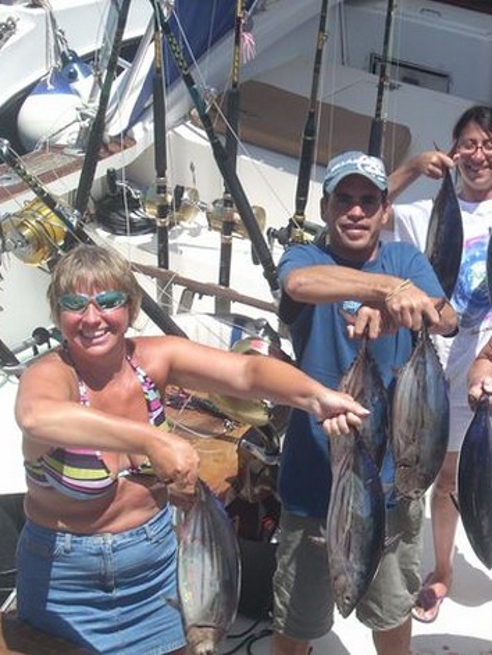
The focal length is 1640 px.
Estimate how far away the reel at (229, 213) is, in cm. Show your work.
Edge pixels: (206, 210), (266, 224)
Actual span ~ 20.0 cm
Span in pixels = sqrt((266 - 206)**2 + (224 - 210)**2) = 62 px
Depth = focal length * actual span / span in pixels = 1640 * 20.0 / 62 = 529.0 cm
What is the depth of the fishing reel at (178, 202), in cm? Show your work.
Edge pixels: (144, 205), (202, 205)
Actual span ~ 19.0 cm
Span in pixels = 202 - 144 = 58 px
Depth = focal length * actual span / span in pixels = 1640 * 19.0 / 58 = 537.2 cm
